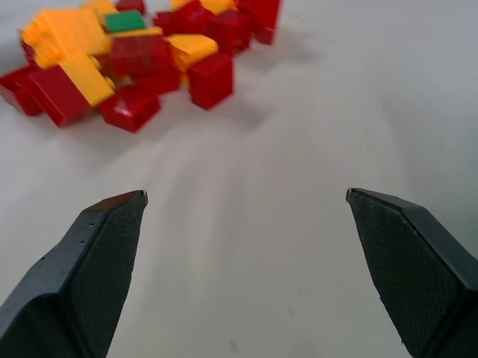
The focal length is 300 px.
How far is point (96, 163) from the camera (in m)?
0.186
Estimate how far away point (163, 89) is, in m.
0.222
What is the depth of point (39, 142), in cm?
19.9
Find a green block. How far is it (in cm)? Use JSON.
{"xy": [120, 22], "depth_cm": 23.7}
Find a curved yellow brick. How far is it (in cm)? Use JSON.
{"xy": [191, 48], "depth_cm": 21.4}
